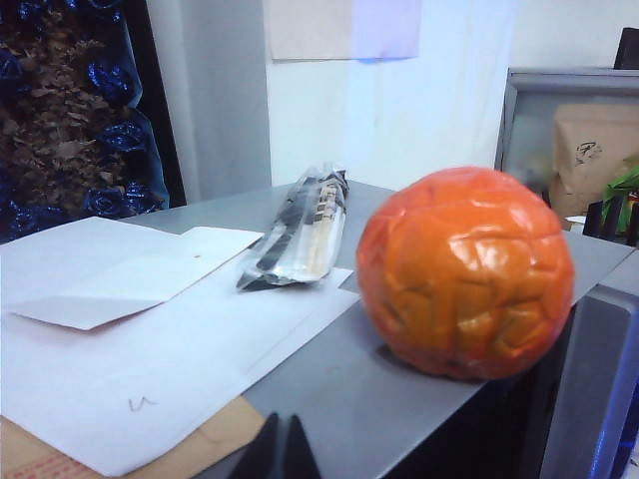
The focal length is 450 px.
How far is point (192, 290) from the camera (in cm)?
22.8
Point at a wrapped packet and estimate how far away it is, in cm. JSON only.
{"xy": [299, 229], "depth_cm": 29.7}
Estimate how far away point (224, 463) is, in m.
0.133
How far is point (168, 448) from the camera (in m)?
0.135
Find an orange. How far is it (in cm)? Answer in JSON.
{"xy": [464, 271], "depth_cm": 13.6}
